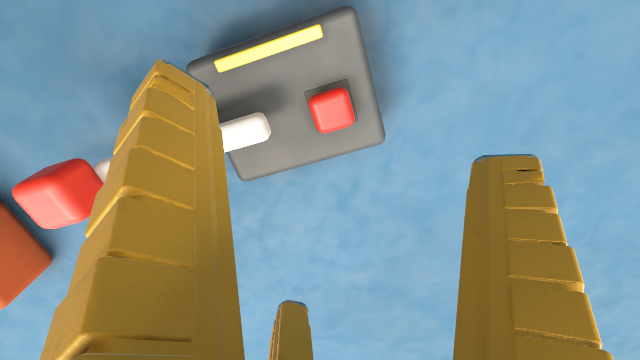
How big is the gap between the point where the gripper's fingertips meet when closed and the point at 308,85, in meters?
0.16

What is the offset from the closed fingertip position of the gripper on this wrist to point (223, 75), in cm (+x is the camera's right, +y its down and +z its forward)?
(-8.3, -9.7, 12.9)

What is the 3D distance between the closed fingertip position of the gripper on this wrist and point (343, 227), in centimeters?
27.8

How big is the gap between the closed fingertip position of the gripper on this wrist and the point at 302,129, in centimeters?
16.2

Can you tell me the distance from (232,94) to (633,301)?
2.034 feet

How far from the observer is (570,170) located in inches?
14.27

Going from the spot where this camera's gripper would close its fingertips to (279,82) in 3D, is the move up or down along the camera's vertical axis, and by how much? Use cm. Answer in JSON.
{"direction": "up", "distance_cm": 9.2}

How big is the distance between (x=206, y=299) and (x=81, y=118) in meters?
0.38

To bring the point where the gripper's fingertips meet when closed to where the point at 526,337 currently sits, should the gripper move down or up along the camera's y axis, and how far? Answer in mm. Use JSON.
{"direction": "down", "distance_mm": 19}

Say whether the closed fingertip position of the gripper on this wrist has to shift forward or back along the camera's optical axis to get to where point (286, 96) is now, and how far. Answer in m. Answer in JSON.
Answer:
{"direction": "forward", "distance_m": 0.136}

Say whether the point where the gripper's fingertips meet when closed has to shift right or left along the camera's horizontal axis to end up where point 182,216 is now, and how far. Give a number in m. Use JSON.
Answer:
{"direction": "left", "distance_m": 0.029}

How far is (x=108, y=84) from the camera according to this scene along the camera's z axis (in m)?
0.32

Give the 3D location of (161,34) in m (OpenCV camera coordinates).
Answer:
(-0.150, -0.138, 0.300)

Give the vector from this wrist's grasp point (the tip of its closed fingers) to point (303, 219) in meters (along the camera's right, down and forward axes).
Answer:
(-0.023, 0.040, 0.266)

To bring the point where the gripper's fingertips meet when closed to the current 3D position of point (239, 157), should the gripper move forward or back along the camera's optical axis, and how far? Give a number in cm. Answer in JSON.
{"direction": "forward", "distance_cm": 16.5}

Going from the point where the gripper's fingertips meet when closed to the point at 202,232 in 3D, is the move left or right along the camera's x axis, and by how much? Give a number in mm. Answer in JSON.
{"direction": "left", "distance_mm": 26}

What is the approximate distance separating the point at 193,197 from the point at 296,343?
8.8cm

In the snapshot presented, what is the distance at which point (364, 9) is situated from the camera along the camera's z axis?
287 millimetres

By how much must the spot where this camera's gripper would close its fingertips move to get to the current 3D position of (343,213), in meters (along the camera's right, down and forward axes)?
(0.027, 0.031, 0.261)

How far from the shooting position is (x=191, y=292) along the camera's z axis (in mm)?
52
